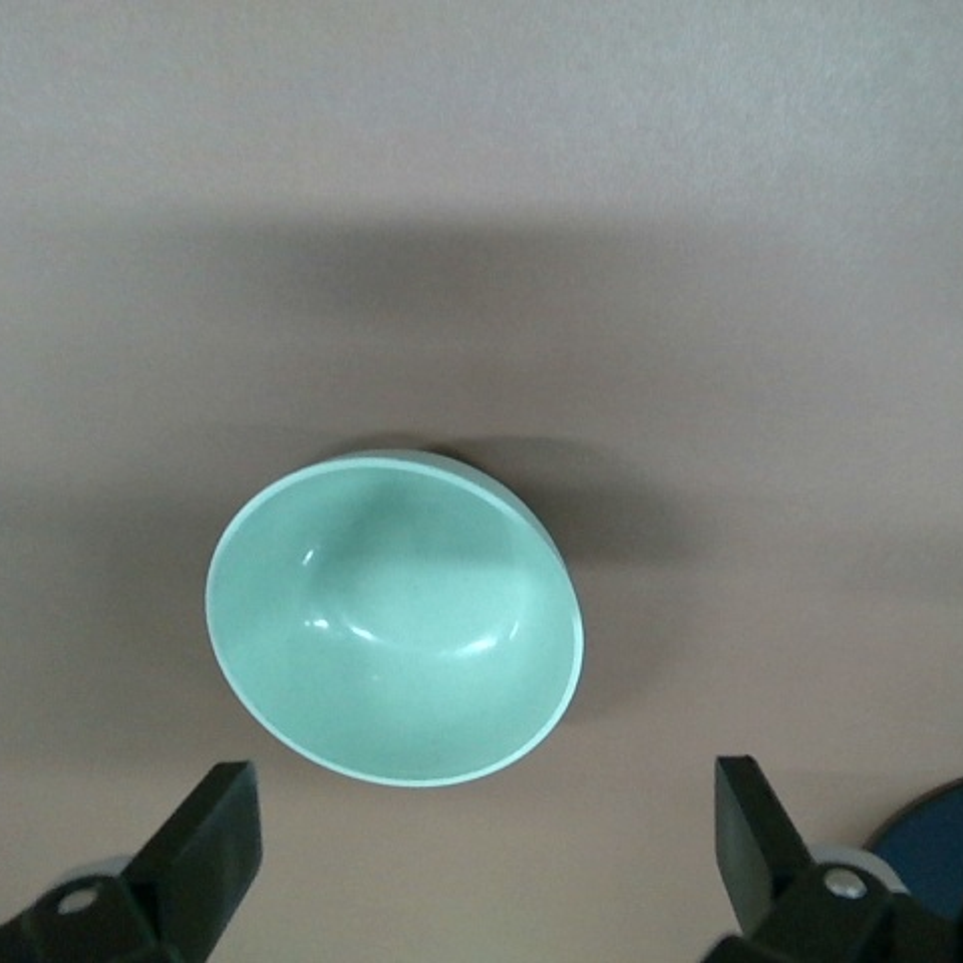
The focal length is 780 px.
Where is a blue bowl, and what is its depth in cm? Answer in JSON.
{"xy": [396, 612], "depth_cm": 32.3}
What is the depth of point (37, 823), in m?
0.394
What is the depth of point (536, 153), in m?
0.255
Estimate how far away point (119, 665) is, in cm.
35.2
